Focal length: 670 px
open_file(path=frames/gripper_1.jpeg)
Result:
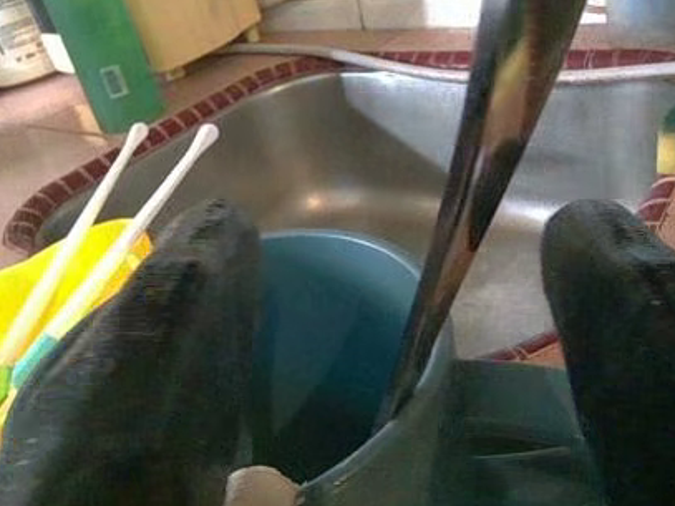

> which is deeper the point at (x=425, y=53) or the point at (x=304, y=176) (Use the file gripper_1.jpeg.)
the point at (x=304, y=176)
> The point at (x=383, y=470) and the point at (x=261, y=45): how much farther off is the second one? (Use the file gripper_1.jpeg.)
573 mm
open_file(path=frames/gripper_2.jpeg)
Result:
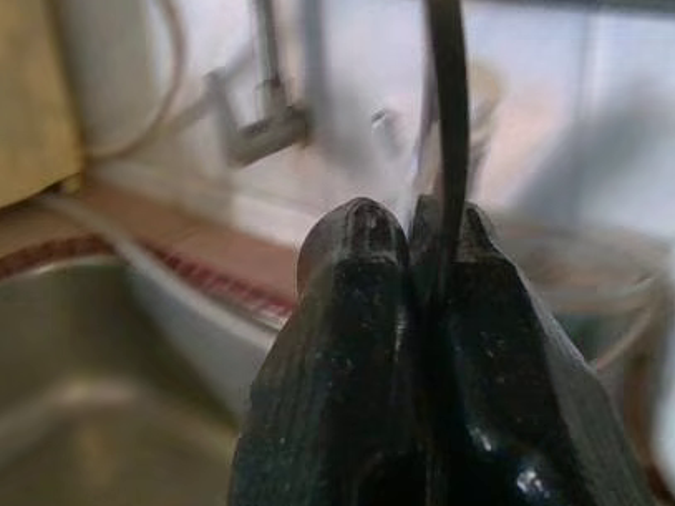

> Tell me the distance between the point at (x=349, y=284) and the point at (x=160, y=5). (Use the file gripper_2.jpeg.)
550 mm
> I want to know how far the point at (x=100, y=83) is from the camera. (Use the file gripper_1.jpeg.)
559 mm
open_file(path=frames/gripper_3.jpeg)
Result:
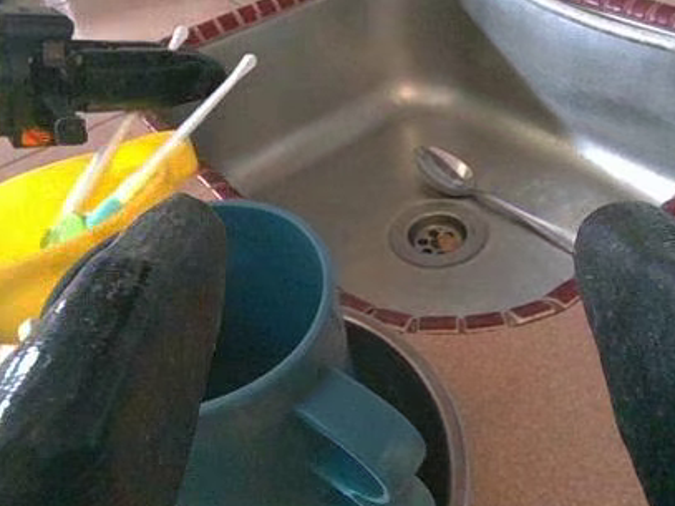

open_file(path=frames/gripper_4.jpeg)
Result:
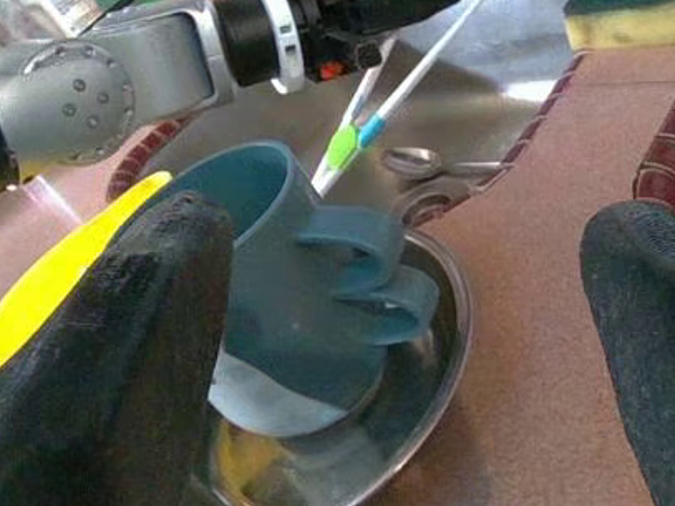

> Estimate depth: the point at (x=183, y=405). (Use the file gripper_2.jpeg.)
591 mm
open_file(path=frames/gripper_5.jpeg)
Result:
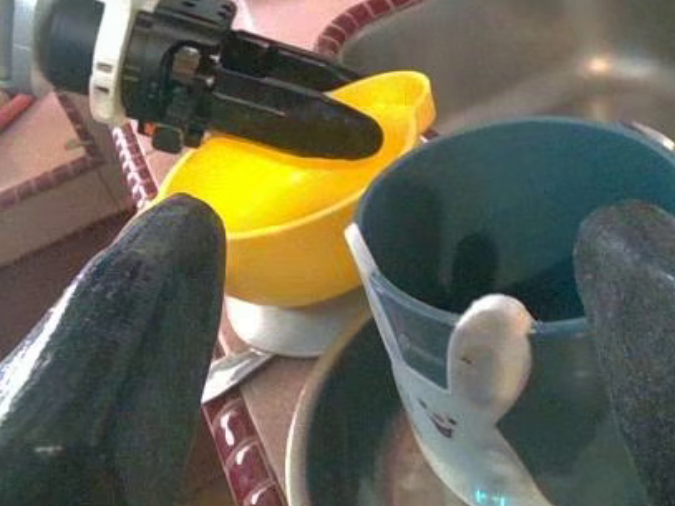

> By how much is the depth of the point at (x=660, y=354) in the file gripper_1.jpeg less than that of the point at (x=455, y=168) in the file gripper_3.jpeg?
530 mm
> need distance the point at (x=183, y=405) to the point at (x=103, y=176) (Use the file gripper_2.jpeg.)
266 mm
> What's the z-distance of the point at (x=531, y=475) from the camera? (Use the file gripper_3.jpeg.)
233 mm
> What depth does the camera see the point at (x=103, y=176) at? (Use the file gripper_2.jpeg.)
706 mm
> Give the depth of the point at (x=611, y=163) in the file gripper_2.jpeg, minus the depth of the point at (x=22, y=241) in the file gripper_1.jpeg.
-79 mm
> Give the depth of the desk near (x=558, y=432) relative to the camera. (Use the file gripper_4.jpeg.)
218 mm
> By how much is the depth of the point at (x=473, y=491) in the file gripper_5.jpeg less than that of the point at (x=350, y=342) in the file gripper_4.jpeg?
54 mm
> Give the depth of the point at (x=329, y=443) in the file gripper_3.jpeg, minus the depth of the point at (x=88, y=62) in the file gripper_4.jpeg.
-109 mm
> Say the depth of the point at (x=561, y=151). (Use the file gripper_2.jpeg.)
385 mm
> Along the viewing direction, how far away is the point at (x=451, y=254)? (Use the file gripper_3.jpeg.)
546 mm
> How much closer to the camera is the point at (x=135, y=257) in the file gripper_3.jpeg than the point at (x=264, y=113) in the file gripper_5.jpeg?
192 mm
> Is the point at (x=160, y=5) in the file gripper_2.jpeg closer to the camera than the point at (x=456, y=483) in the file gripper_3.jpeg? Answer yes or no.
no
